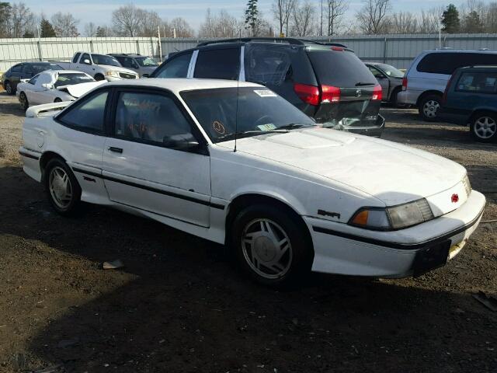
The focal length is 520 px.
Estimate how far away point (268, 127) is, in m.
4.602
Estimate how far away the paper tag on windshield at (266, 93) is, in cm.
506.1
